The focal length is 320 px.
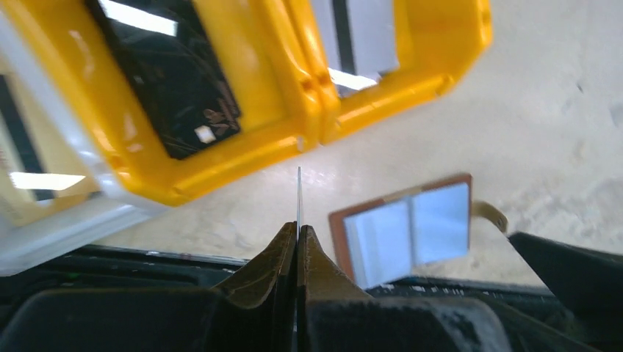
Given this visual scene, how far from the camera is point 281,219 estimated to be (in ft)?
0.981

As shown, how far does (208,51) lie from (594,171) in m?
0.465

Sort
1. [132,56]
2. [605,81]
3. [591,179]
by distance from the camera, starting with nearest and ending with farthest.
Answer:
[132,56] → [605,81] → [591,179]

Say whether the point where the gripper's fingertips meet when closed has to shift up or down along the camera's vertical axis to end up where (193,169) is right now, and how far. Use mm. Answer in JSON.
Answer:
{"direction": "up", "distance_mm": 31}

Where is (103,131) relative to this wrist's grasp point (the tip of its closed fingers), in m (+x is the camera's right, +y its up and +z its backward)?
(-0.102, 0.049, -0.013)

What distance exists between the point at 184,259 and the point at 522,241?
30.0cm

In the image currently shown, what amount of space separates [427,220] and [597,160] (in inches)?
9.62

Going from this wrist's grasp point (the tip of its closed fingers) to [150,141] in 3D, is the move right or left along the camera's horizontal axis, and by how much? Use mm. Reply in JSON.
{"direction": "left", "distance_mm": 106}

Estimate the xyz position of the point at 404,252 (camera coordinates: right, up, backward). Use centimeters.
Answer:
(9.5, -8.0, -33.9)

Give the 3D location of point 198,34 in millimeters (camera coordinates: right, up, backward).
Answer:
(-80, 97, -212)

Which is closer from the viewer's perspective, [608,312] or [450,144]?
[608,312]

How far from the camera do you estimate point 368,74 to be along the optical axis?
9.85 inches

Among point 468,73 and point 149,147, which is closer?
point 149,147

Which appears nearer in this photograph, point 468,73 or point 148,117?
point 148,117

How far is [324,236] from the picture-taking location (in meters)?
0.319

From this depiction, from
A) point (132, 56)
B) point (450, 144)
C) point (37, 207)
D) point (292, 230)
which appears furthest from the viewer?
point (450, 144)

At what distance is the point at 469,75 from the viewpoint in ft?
0.969

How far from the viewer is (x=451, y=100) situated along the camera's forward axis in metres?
0.300

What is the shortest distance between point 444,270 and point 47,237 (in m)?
0.388

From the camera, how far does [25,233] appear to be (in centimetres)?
21.9

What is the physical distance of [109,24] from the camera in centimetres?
19.7

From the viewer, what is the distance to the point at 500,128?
32.8 centimetres

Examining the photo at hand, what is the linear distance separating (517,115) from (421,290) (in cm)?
22.5

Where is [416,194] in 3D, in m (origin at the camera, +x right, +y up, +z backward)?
(0.102, -0.016, -0.322)

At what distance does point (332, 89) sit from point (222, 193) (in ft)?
0.470

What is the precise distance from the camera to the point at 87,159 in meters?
0.164

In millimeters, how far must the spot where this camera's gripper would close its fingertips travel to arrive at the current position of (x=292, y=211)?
151
